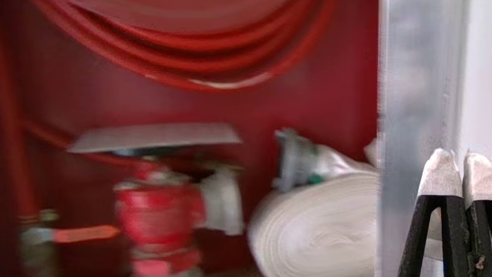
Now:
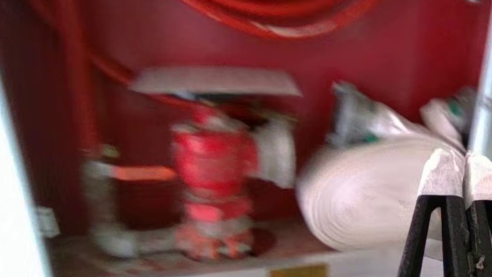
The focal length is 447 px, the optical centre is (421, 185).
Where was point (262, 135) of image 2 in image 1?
[207, 185]
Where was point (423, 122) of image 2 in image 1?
[367, 160]
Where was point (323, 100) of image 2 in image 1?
[267, 148]
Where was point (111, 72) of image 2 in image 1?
[48, 138]
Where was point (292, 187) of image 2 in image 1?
[242, 234]
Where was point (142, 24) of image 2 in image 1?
[79, 89]
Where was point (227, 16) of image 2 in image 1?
[164, 74]
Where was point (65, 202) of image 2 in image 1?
[1, 273]
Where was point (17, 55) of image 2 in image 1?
out of view
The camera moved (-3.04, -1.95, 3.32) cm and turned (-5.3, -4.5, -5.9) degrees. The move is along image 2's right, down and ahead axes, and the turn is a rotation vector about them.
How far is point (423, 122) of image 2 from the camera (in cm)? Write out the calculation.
Same point in image 1: (367, 160)
Lens distortion: small
With the camera's turn undone = (367, 160) rotated by (5.3, 4.5, 5.9) degrees = (407, 115)
Shift in x = 407 − 423 = -16 px
Pixels from centre = 407 − 421 = -14 px
Depth = (focal length × move right − pixels from centre × move ahead) / shift = (447 × (-3.04) − (-14) × 3.32) / (-16) = (-1358.88 − (-46.48)) / (-16) = -1312.4 / (-16) = 82.0 cm
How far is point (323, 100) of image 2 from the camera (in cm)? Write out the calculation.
Same point in image 1: (267, 148)
Lens distortion: small
With the camera's turn undone = (267, 148) rotated by (5.3, 4.5, 5.9) degrees = (310, 94)
Shift in x = 310 − 323 = -13 px
Pixels from centre = 310 − 421 = -111 px
Depth = (focal length × move right − pixels from centre × move ahead) / shift = (447 × (-3.04) − (-111) × 3.32) / (-13) = (-1358.88 − (-368.52)) / (-13) = -990.36 / (-13) = 76.2 cm
